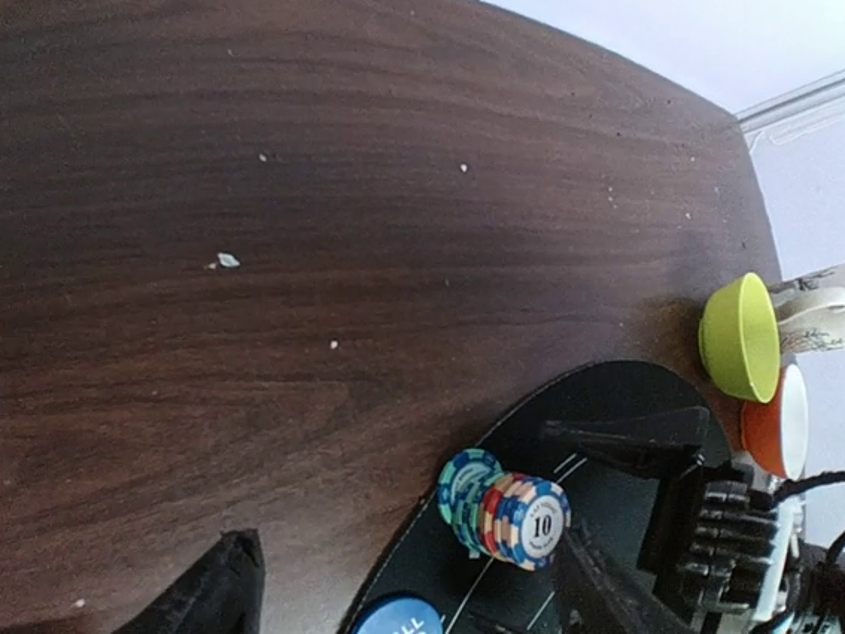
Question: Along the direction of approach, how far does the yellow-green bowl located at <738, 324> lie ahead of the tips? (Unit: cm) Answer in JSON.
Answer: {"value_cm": 23.4}

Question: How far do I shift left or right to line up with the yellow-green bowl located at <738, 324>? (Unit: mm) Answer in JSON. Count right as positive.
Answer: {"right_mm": 256}

